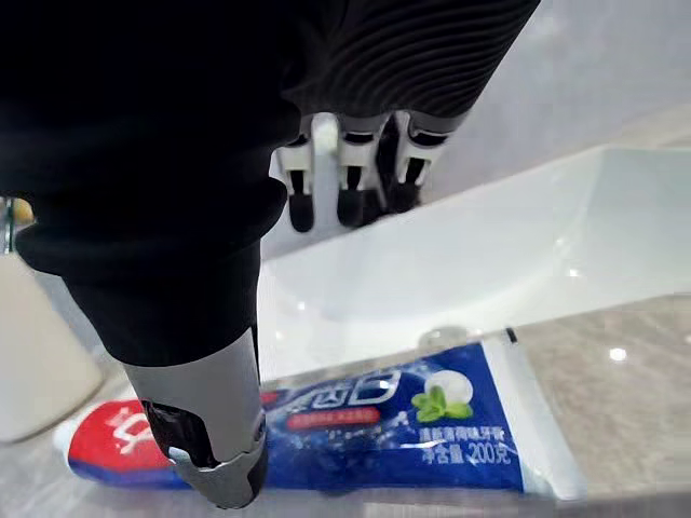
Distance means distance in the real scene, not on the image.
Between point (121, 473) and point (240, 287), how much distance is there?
5.23 inches

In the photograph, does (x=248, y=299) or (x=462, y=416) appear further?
(x=462, y=416)

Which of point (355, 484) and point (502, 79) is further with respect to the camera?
point (502, 79)

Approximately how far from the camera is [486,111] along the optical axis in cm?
45.2

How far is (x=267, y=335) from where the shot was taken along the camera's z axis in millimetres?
455

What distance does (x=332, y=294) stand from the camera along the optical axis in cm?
46.5

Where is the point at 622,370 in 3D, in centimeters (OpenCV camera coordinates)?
(8.8, 3.2, 10.0)

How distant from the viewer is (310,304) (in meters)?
0.47

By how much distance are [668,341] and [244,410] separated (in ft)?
0.43

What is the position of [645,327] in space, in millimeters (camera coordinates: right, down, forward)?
(106, 21, 111)

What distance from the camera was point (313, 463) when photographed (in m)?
0.11

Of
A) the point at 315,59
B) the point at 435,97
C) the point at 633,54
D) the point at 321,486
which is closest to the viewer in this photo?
the point at 315,59

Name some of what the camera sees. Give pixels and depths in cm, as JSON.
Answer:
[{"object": "tube", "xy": [356, 421], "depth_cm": 11.6}]

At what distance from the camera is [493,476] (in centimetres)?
9.2

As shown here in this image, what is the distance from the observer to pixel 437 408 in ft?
0.36

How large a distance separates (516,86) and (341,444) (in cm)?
50.4

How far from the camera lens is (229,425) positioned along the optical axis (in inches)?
2.83

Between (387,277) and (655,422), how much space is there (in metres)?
0.36
